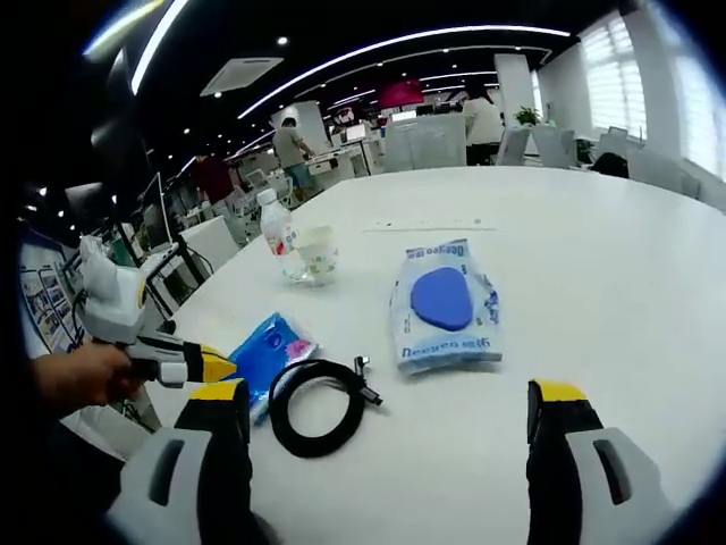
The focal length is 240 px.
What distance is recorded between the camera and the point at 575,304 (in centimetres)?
27.4

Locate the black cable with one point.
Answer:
[318, 404]

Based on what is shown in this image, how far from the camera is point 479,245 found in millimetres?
478

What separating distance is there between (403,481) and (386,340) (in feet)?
0.64

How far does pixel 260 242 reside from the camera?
2.900 feet

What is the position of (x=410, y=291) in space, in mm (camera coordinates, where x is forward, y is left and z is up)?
(377, -47, -24)

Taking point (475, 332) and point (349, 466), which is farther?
point (475, 332)

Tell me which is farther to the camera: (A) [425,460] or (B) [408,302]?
(B) [408,302]

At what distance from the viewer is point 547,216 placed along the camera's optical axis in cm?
53.2

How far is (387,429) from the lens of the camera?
0.21 metres

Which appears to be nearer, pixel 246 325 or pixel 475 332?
pixel 475 332

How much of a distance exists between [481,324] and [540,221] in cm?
41.8

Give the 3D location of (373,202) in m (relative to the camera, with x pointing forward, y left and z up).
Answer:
(0.942, 0.026, 0.299)

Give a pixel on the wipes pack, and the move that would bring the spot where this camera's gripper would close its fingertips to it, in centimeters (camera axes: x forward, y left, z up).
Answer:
(445,305), offset (19.7, -7.9, 1.4)

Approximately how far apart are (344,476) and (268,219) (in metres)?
0.45

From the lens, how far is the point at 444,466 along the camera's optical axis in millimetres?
166

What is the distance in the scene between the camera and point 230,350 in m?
0.37

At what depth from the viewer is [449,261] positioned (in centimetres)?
40.2

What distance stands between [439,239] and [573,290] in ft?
1.05
